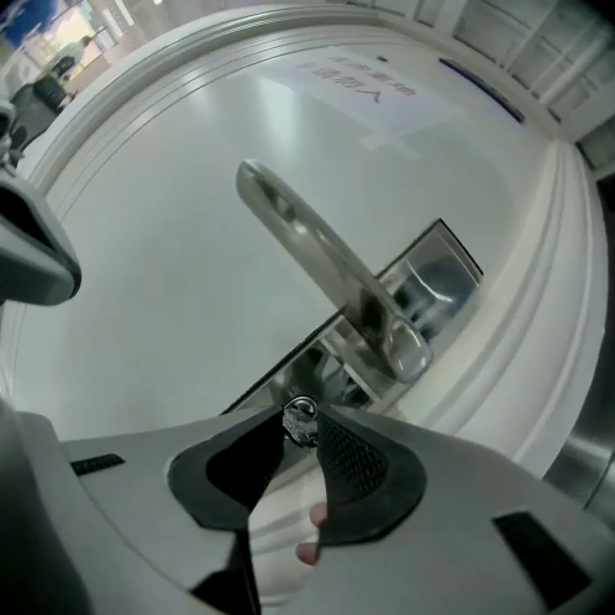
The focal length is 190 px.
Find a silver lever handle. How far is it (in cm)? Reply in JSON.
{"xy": [401, 350], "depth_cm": 7.3}
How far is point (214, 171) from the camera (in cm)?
15.2
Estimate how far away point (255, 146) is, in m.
0.15
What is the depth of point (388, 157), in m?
0.15
